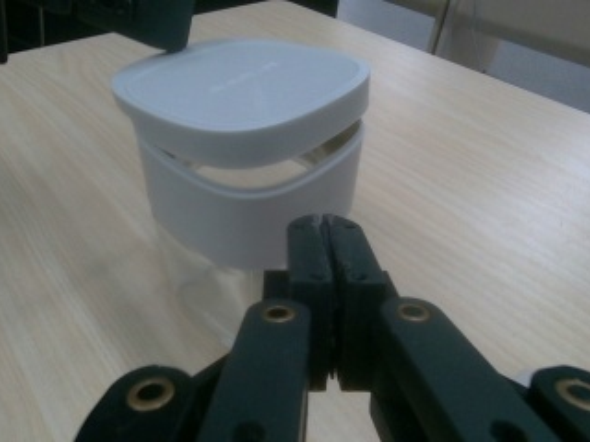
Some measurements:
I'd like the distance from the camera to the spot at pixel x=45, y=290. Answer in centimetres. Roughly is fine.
roughly 21 cm
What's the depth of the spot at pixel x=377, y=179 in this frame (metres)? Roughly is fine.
roughly 0.29 m
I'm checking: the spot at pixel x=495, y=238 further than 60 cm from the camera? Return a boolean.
false
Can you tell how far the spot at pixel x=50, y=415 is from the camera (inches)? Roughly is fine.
roughly 6 in
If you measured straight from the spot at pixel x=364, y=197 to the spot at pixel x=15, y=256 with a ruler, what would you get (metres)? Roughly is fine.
roughly 0.22 m
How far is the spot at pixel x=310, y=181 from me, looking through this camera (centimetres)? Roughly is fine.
roughly 11 cm
